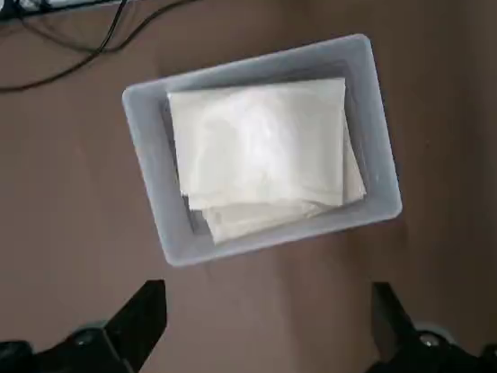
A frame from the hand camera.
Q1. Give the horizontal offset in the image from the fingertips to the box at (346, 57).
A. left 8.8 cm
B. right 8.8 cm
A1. B

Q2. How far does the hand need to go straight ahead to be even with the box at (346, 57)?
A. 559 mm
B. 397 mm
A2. B

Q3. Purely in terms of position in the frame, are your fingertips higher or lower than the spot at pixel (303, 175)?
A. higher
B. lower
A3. B

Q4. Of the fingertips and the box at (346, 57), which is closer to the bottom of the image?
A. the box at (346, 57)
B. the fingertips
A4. B

